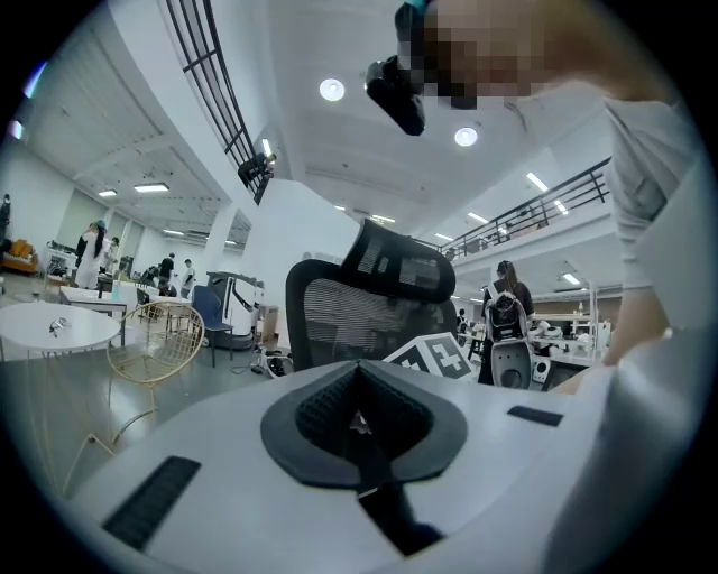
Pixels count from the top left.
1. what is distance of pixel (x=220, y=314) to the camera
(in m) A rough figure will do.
1.8 m
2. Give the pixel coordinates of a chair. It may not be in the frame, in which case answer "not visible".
(x=370, y=297)
